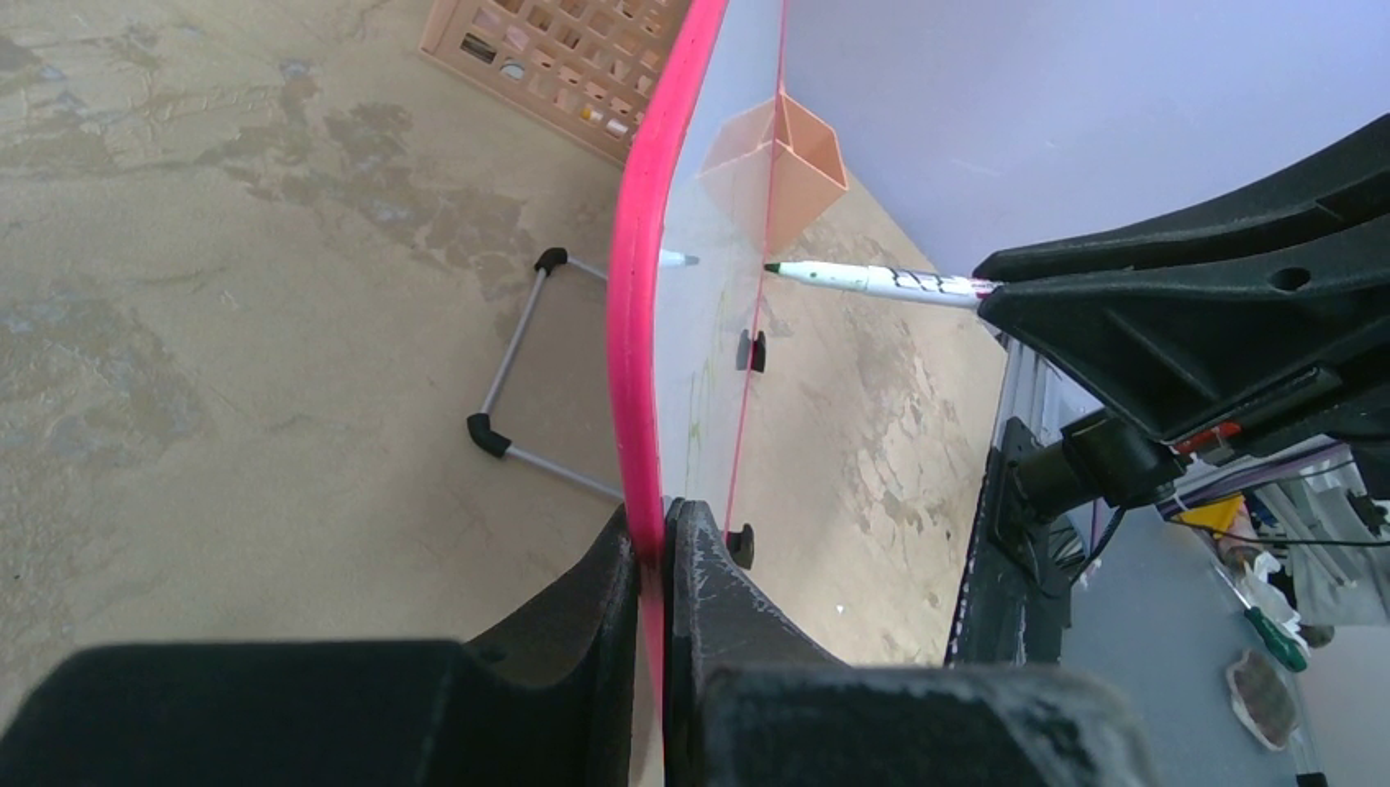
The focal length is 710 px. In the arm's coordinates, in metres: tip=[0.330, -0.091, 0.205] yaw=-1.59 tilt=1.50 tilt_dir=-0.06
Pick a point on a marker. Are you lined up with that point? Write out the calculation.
Marker: at (890, 282)
Going straight down, the gripper lands at: (399, 713)
Offset right in the image ≈ 0.074 m
Offset up in the image ≈ 0.105 m
Image right, in the arm's axes = (cos(yaw), sin(yaw)) = (cos(-1.59), sin(-1.59)) = (-0.019, -1.000)
Image up, in the arm's axes = (-sin(yaw), cos(yaw)) = (1.000, -0.019)
Move = offset right * image right + offset up * image up = 0.074 * (-0.019, -1.000) + 0.105 * (1.000, -0.019) = (0.104, -0.076) m
New position = tip + move = (0.330, -0.091) + (0.104, -0.076) = (0.434, -0.167) m
Distance to move = sqrt(0.104^2 + (-0.076)^2) = 0.129 m
Lined up (within 0.02 m)? 0.129 >= 0.02, so no
